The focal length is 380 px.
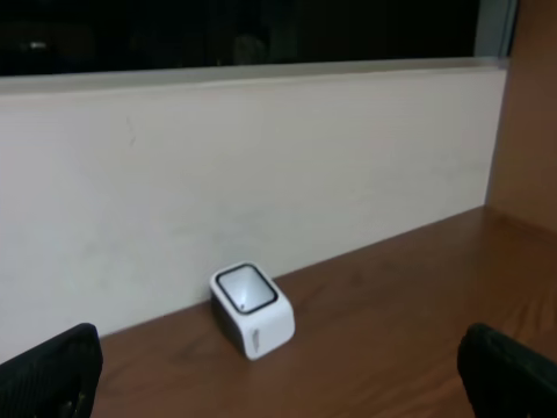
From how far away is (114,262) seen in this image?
1.823 feet

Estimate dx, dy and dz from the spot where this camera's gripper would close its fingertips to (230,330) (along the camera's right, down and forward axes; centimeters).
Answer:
(-7.1, 14.7, 46.6)

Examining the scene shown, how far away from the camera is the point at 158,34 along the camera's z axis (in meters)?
0.55

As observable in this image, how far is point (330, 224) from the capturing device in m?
0.76

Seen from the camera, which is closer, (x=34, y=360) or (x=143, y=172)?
(x=34, y=360)

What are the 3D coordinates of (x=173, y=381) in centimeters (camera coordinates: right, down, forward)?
(-14.0, 23.0, 50.0)

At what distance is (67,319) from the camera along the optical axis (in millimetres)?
547

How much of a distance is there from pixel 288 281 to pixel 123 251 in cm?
30.6

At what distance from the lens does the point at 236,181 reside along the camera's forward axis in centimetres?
61.5

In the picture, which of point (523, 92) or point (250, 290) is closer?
point (250, 290)

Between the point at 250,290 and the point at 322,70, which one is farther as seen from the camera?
the point at 322,70

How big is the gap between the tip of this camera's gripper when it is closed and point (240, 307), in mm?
462

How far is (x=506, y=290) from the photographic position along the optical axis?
2.272ft

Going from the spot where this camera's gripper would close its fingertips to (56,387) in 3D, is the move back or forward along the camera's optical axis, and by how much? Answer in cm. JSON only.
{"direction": "back", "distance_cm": 1.7}

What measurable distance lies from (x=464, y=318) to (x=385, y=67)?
0.49 metres

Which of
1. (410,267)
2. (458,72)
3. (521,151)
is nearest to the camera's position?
(410,267)

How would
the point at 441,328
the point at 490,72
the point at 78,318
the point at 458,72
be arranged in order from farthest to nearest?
the point at 490,72, the point at 458,72, the point at 441,328, the point at 78,318

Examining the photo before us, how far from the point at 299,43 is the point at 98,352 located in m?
0.67

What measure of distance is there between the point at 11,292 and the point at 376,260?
637 millimetres

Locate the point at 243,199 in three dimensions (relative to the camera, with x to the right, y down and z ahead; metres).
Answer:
(-0.059, -0.017, 0.632)

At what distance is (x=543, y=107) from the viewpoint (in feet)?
2.89

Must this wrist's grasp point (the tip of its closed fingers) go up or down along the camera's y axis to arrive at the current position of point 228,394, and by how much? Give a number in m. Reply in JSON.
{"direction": "down", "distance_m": 0.205}

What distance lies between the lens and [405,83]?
2.437ft

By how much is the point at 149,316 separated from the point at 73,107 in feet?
1.11

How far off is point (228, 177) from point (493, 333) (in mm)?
544

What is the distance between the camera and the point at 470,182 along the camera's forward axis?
3.242 feet

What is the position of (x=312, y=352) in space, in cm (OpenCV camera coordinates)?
(5.0, 21.1, 55.3)
